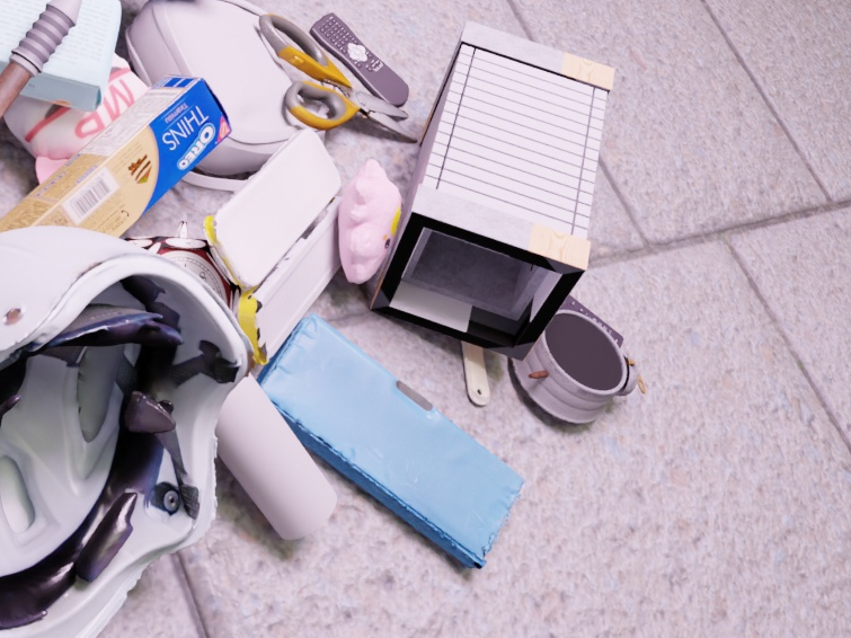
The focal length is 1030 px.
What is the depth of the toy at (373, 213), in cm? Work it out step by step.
Edge pixels: (381, 166), (349, 282)
Real span across the line of sight ≈ 10.2 cm
Span in the image = √((381 − 349)² + (282 − 166)²) = 120 px
Depth = focal length × real span ÷ span in the image = 1030 × 10.2 ÷ 120 = 87.5 cm
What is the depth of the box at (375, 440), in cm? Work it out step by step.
Edge pixels: (276, 352), (500, 528)
Real span across the line of sight ≈ 22.8 cm
Span in the image = √((500 − 276)² + (528 − 352)²) = 285 px
Depth = focal length × real span ÷ span in the image = 1030 × 22.8 ÷ 285 = 82.4 cm
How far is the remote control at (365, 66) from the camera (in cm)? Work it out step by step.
Edge pixels: (318, 19), (405, 104)
Real span across the line of sight ≈ 12.5 cm
Span in the image = √((405 − 318)² + (104 − 19)²) = 122 px
Depth = focal length × real span ÷ span in the image = 1030 × 12.5 ÷ 122 = 105.5 cm
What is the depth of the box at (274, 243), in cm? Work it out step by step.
Edge pixels: (274, 154), (272, 354)
Real span across the line of sight ≈ 16.0 cm
Span in the image = √((274 − 272)² + (354 − 154)²) = 200 px
Depth = focal length × real span ÷ span in the image = 1030 × 16.0 ÷ 200 = 82.4 cm
